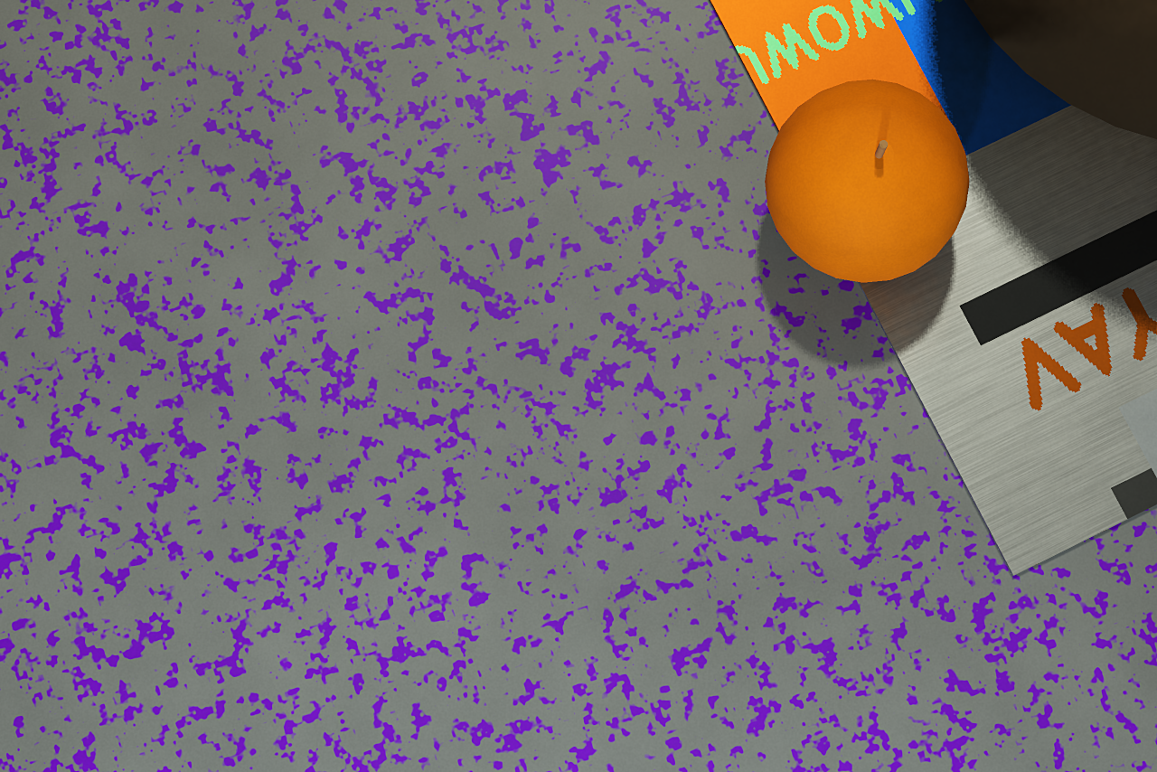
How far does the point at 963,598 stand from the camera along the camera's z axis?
2.225ft

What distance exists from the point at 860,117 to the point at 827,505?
4.85 inches

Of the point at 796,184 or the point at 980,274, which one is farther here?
the point at 980,274

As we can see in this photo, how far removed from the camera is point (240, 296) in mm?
697

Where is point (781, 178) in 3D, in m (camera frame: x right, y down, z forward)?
(0.061, -0.063, 0.658)

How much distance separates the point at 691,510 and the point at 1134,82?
18.9 centimetres

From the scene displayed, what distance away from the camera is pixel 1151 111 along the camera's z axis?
26.83 inches

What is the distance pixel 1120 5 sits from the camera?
62.1cm

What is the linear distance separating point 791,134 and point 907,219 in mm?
44

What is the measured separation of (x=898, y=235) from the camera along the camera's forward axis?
2.125 feet

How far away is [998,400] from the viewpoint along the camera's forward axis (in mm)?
688

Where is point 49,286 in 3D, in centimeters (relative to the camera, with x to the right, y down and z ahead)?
(-17.0, -3.2, 69.8)

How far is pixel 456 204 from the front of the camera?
2.304 ft

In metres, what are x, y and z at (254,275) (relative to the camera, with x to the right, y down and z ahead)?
(-0.104, -0.036, 0.698)

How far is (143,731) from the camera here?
67.1 cm

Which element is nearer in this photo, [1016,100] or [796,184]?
[796,184]

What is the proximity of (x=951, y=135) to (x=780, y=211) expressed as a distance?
0.056 meters

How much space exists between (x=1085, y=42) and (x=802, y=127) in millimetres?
90

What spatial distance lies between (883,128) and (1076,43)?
0.227ft

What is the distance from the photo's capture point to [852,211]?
64.5cm
